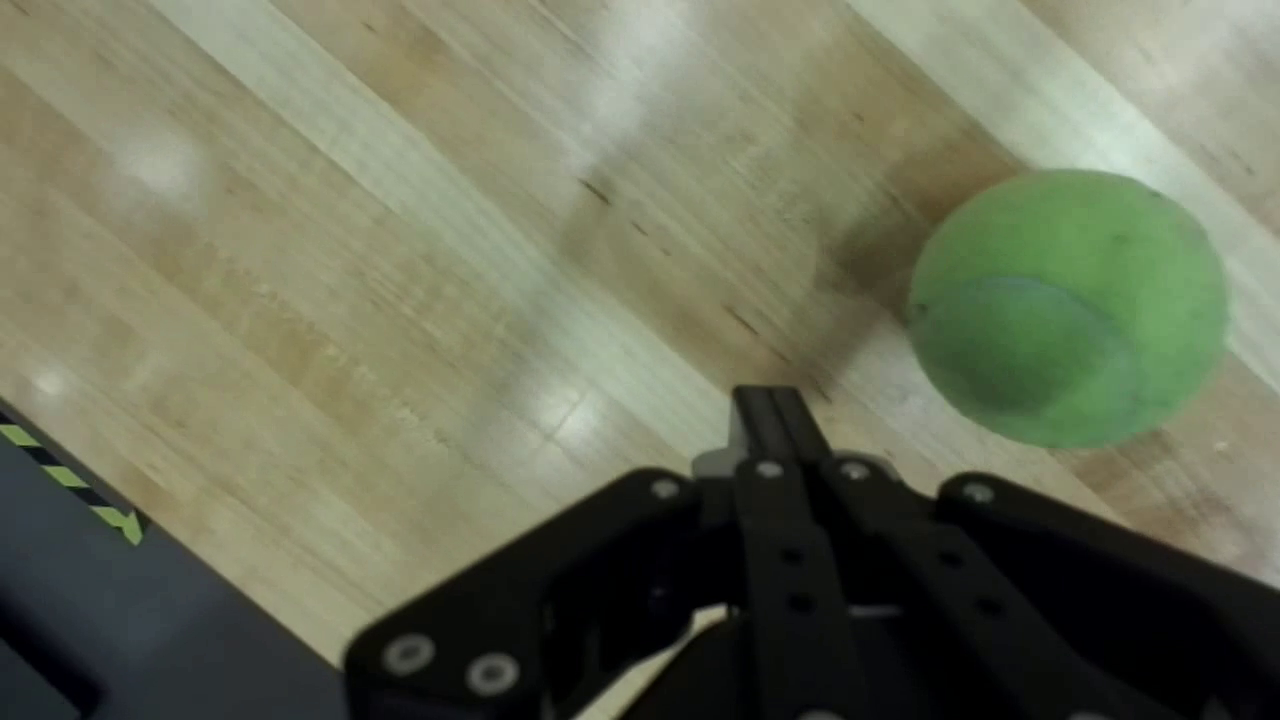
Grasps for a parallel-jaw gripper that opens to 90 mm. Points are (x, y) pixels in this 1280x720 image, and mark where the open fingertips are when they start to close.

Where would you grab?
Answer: [[921, 431], [1185, 144]]

